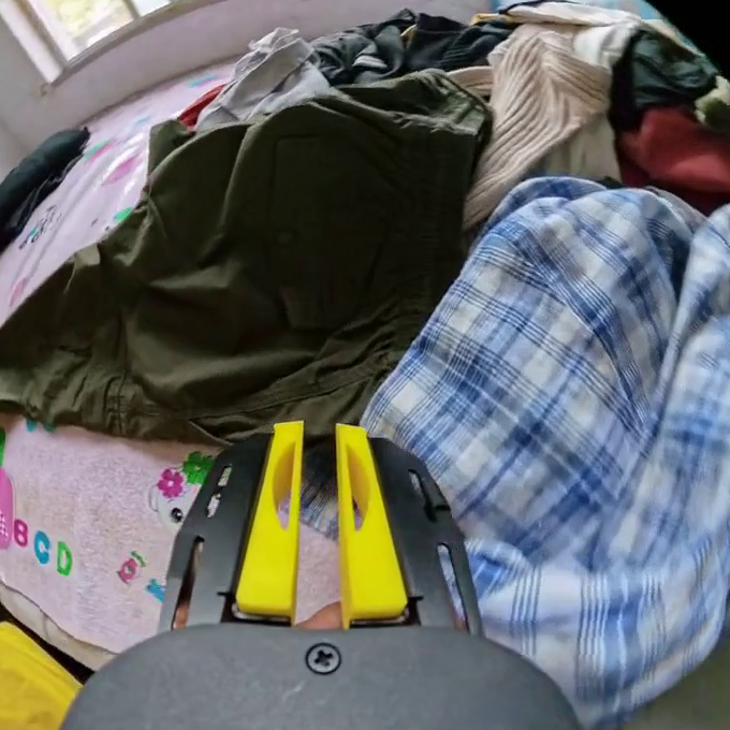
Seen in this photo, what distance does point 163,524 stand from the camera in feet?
0.700

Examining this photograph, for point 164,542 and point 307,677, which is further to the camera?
point 164,542

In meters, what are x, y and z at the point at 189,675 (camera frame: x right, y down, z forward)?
(-0.027, 0.050, 0.025)

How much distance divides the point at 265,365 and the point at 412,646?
0.237m

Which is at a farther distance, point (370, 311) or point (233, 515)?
point (370, 311)

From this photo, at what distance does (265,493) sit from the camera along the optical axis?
76 millimetres

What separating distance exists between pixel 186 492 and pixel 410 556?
249 mm

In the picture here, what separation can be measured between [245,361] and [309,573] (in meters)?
0.188

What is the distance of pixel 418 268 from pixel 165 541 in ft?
1.139

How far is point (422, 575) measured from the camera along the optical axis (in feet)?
0.190

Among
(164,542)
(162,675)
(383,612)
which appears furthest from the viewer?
(164,542)

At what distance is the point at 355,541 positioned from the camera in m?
0.065

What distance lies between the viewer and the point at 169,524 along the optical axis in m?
0.214

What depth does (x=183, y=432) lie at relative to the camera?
0.785 feet

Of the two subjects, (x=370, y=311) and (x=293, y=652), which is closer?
(x=293, y=652)

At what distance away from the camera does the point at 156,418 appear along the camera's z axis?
23.8 centimetres

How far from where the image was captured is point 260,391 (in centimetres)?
24.9

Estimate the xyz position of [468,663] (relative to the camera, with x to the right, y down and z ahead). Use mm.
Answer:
(21, 50, 35)

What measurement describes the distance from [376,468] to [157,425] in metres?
0.249

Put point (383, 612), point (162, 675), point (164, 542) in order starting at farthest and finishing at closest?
point (164, 542), point (383, 612), point (162, 675)

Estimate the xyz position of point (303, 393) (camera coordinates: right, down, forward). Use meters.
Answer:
(-0.051, 0.023, 0.246)

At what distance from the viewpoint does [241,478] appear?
0.079 meters

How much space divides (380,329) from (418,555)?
22.1cm
